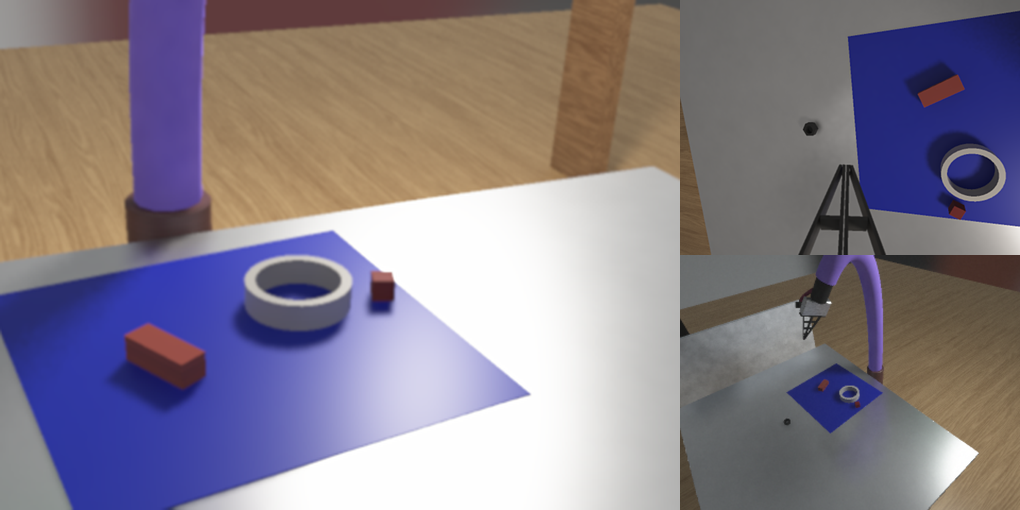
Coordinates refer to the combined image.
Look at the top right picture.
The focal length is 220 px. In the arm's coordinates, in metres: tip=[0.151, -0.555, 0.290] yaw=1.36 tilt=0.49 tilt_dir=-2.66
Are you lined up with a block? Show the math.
Block: pixel (941, 90)
Going straight down, the gripper lands at: (904, 98)
Gap right in the image ≈ 0.057 m
Gap up in the image ≈ 0.019 m
Image right, in the arm's axes = (cos(yaw), sin(yaw)) = (cos(1.36), sin(1.36)) = (0.209, 0.978)
Image up, in the arm's axes = (-sin(yaw), cos(yaw)) = (-0.978, 0.209)
Move = gap right × image right + gap up × image up = 0.057 × (0.209, 0.978) + 0.019 × (-0.978, 0.209) = (-0.007, 0.060) m
Goal = tip + move = (0.151, -0.555) + (-0.007, 0.060) = (0.144, -0.495) m
Length of the move = √((-0.007)² + 0.060²) = 0.060 m
Lined up (within 0.02 m)? 0.060 ≥ 0.02, so no
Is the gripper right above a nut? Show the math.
Nut: pixel (807, 129)
Going straight down, the gripper lands at: (904, 98)
Gap right in the image ≈ -0.191 m
Gap up in the image ≈ -0.081 m
Image right, in the arm's axes = (cos(yaw), sin(yaw)) = (cos(1.36), sin(1.36)) = (0.209, 0.978)
Image up, in the arm's axes = (-sin(yaw), cos(yaw)) = (-0.978, 0.209)
Move = gap right × image right + gap up × image up = -0.191 × (0.209, 0.978) + (-0.081) × (-0.978, 0.209) = (0.039, -0.204) m
Goal = tip + move = (0.151, -0.555) + (0.039, -0.204) = (0.190, -0.759) m
Length of the move = √(0.039² + (-0.204)²) = 0.208 m
Lined up (within 0.02 m)? 0.208 ≥ 0.02, so no
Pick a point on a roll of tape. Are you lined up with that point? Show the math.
Roll of tape: pixel (977, 192)
Going straight down, the gripper lands at: (904, 98)
Gap right in the image ≈ 0.139 m
Gap up in the image ≈ -0.148 m
Image right, in the arm's axes = (cos(yaw), sin(yaw)) = (cos(1.36), sin(1.36)) = (0.209, 0.978)
Image up, in the arm's axes = (-sin(yaw), cos(yaw)) = (-0.978, 0.209)
Move = gap right × image right + gap up × image up = 0.139 × (0.209, 0.978) + (-0.148) × (-0.978, 0.209) = (0.174, 0.105) m
Goal = tip + move = (0.151, -0.555) + (0.174, 0.105) = (0.325, -0.450) m
Length of the move = √(0.174² + 0.105²) = 0.203 m
Lined up (within 0.02 m)? 0.203 ≥ 0.02, so no
